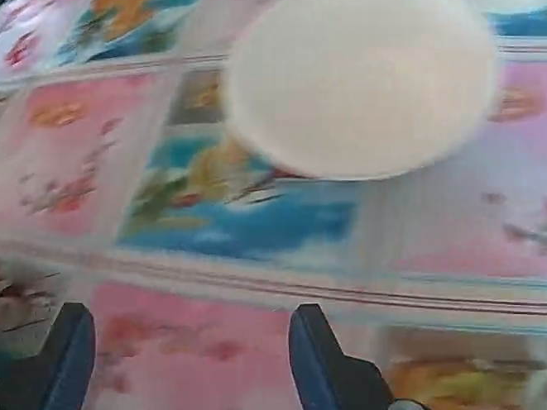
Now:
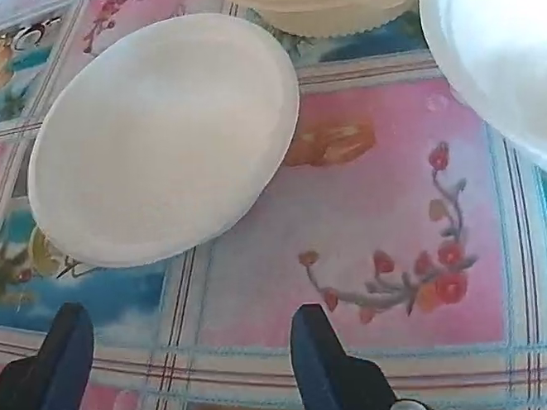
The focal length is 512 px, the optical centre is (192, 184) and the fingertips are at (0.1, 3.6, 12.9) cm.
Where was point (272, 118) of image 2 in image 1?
[479, 73]
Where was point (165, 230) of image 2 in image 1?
[368, 160]
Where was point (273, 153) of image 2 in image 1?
[476, 103]
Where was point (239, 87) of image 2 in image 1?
[447, 41]
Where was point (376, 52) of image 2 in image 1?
[534, 33]
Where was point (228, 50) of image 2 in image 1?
[434, 8]
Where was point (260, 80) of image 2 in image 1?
[466, 38]
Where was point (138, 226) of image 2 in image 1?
[345, 153]
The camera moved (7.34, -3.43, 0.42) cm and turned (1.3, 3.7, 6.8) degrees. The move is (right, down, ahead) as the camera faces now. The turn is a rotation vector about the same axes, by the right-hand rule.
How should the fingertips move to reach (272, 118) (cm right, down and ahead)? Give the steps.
Match in image 1: (479, 73)
Lens distortion: too large to triangulate
Depth ≈ 19.2 cm
Right of the camera = (x - centre x) * depth / focal length = (272 - 192) * 19.2 / 512 = 3.0 cm
Down from the camera = (y - centre y) * depth / focal length = (118 - 184) * 19.2 / 512 = -2.5 cm
From the fingertips = (right, down, depth) - fingertips = (3.0, -2.5, 19.2) - (0.1, 3.6, 12.9) = (2.9, -6.1, 6.3) cm
Would closing now pinch that exact spot? no
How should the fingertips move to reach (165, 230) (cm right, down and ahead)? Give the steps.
Match in image 1: (368, 160)
Lens distortion: small
With the camera's turn undone = (368, 160) rotated by (-1.3, -3.7, -6.8) degrees = (328, 154)
Disparity in x = 328 - 165 = 163 px
Pixels from centre = 328 - 192 = 136 px
Depth = (focal length * move right - pixels from centre * move ahead) / disparity = (512 * 7.34 - 136 * 0.42) / 163 = (3758.08 - 57.12) / 163 = 3700.96 / 163 = 22.7 cm
Right of the camera = (x - centre x) * depth / focal length = (165 - 192) * 22.7 / 512 = -1.2 cm
Down from the camera = (y - centre y) * depth / focal length = (230 - 184) * 22.7 / 512 = 2.0 cm
From the fingertips = (right, down, depth) - fingertips = (-1.2, 2.0, 22.7) - (0.1, 3.6, 12.9) = (-1.3, -1.6, 9.8) cm
Would closing now pinch that exact spot? no
